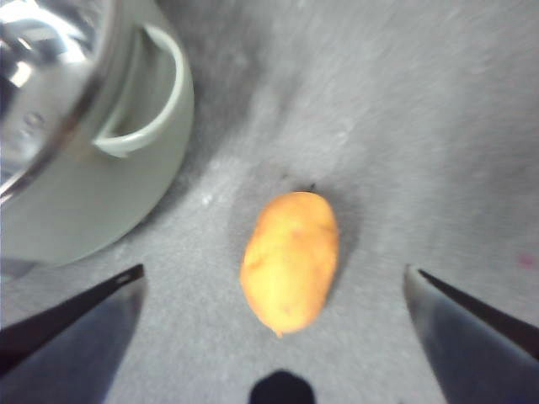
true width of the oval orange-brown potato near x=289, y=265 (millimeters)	59
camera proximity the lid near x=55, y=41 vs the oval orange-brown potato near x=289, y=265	oval orange-brown potato
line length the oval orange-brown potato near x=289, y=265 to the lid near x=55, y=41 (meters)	0.25
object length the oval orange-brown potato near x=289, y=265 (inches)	4
